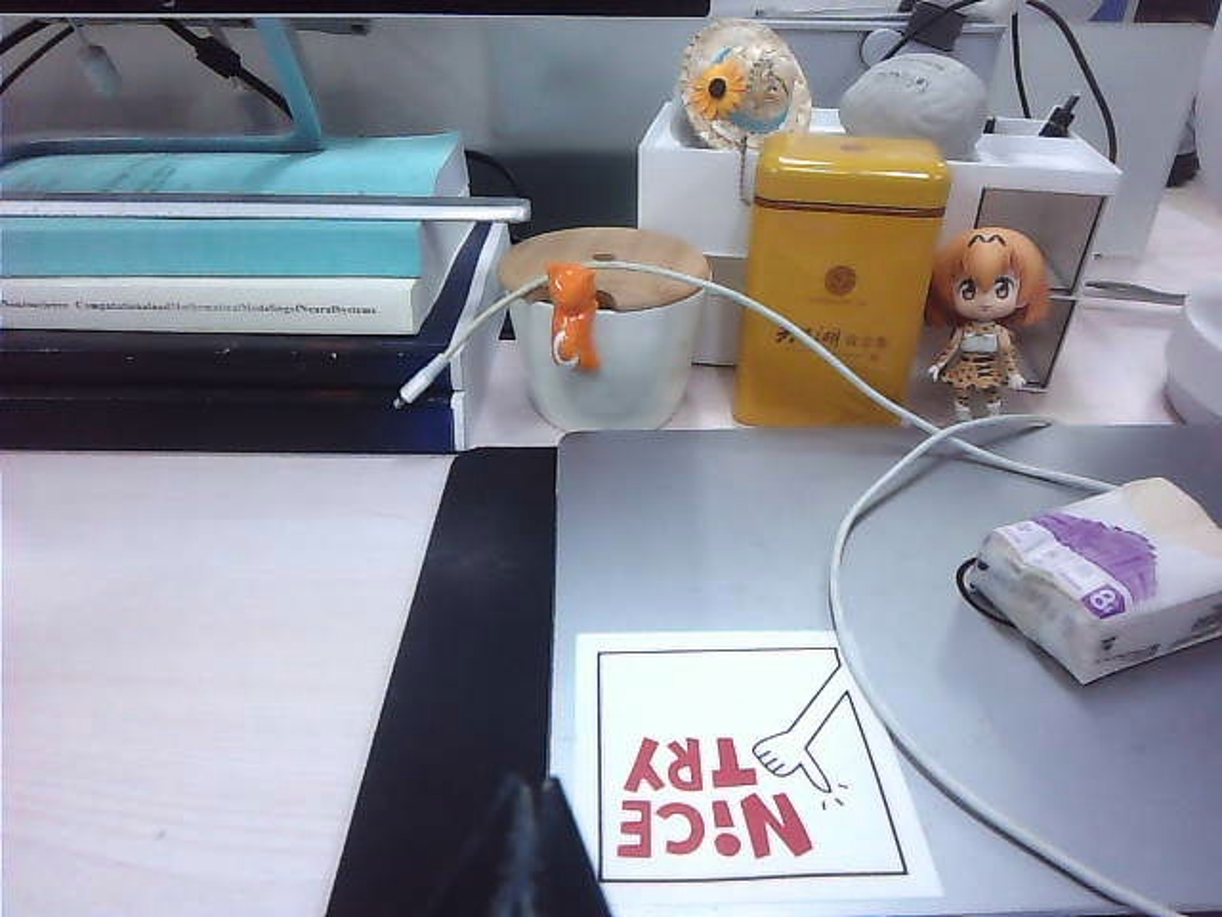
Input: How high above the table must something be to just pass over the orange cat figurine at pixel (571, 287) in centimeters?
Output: About 9.3 cm.
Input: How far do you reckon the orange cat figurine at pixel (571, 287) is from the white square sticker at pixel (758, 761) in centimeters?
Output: About 21.1 cm.
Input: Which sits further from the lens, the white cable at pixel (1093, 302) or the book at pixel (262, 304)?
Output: The white cable.
